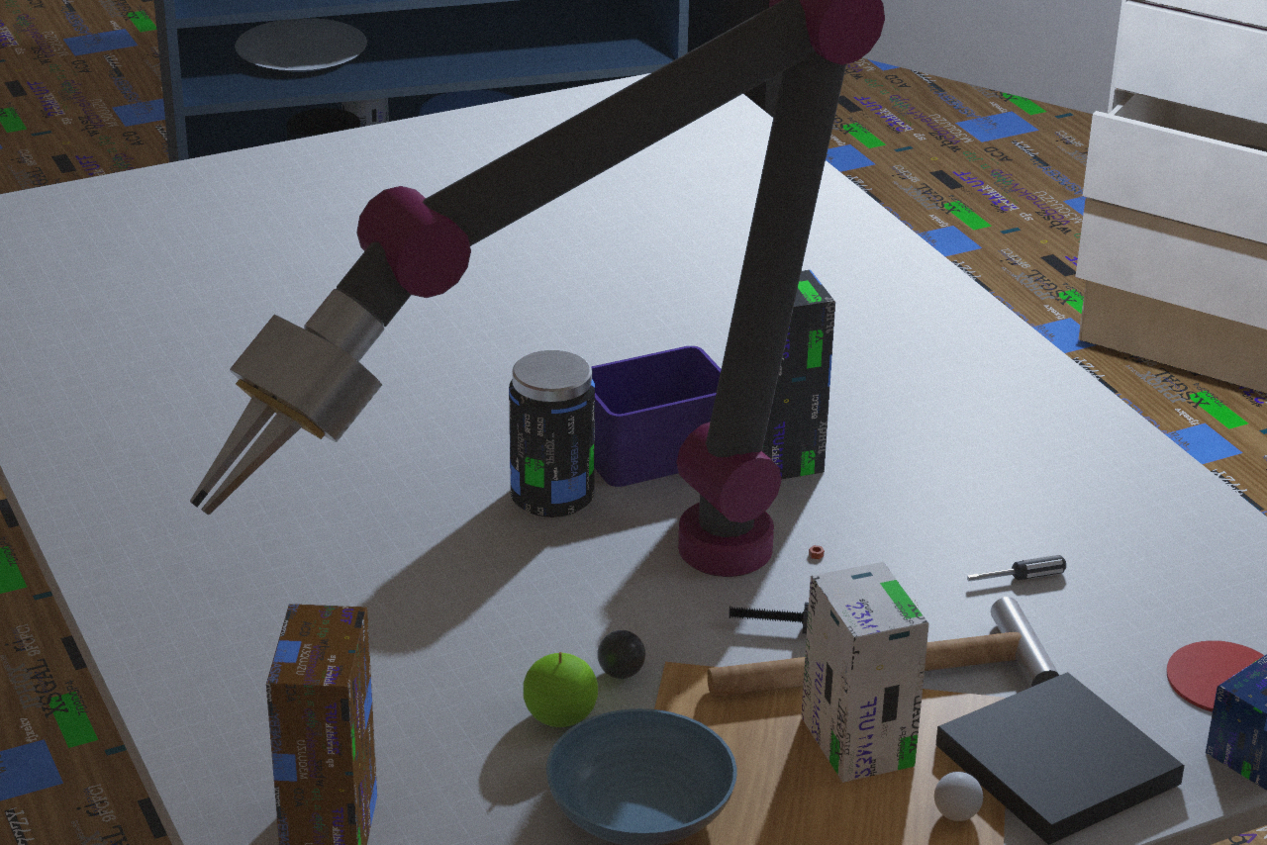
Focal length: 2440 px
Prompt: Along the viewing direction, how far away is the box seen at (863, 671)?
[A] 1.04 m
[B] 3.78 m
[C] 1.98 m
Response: [C]

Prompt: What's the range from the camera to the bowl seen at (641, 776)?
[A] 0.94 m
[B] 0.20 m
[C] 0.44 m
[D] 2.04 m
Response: [D]

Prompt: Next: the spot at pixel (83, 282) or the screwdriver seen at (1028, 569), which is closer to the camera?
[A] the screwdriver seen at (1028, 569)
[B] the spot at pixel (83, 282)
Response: [A]

